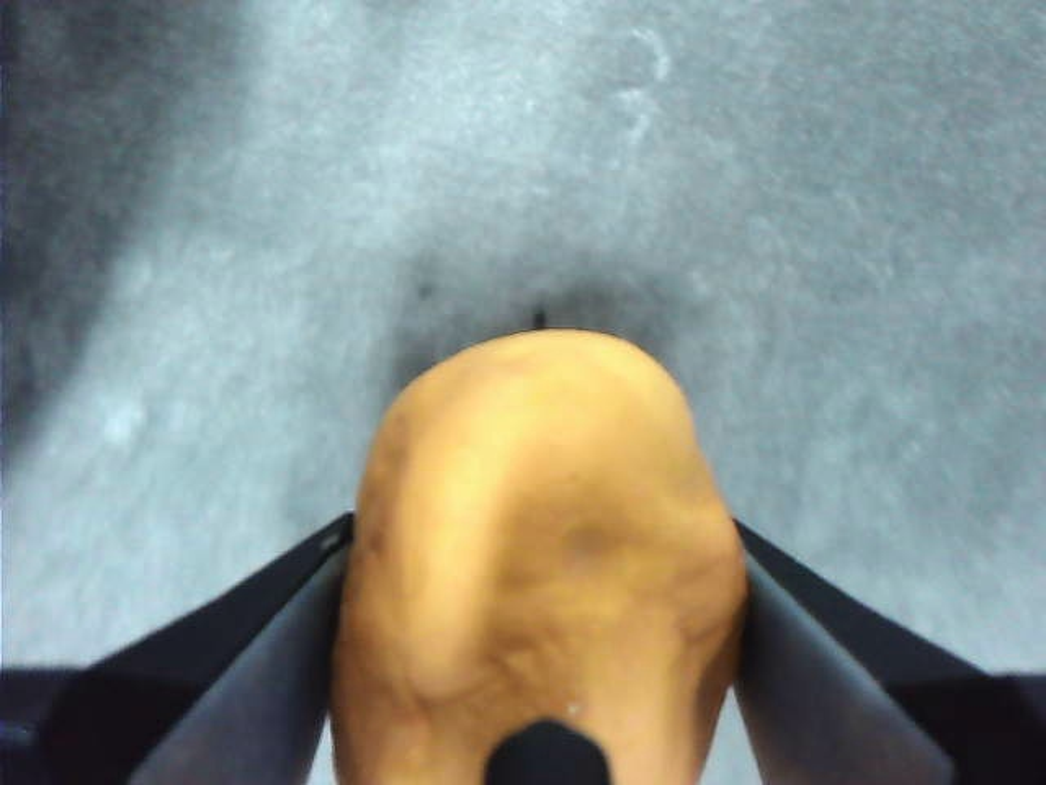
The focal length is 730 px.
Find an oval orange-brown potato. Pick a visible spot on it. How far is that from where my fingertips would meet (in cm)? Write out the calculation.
Where the fingertips would meet: at (535, 532), depth ~ 13.4 cm
Oval orange-brown potato: at (546, 560), depth ~ 8.6 cm
Ahead = object depth - fingertip depth = 8.6 - 13.4 = -4.8 cm
Right of the fingertips ~ 0.1 cm
Down from the fingertips ~ -0.6 cm
Straight-line distance = sqrt(ahead**2 + right**2 + down**2) = sqrt((-4.8)**2 + 0.1**2 + (-0.6)**2) = 4.8 cm
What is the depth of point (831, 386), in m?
0.15
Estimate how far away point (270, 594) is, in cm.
9.7
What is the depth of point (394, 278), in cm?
15.1
